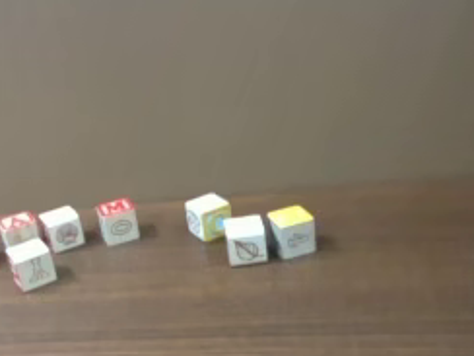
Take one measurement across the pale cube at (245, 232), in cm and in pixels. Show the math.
Physical size ≈ 3.7 cm
Opposite edges: (243, 216), (249, 262)
Apparent size = √((249 − 243)² + (262 − 216)²) = 46 px
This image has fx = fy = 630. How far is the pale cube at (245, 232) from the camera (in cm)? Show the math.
Depth = focal length × physical size / apparent size = 630 × 3.7 / 46 = 50.7 cm
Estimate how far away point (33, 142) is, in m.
0.637
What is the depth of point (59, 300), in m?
0.498
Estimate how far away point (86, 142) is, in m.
0.632
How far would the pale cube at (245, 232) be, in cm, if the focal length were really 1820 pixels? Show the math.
Depth = focal length × physical size / apparent size = 1820 × 3.7 / 46 = 146.4 cm
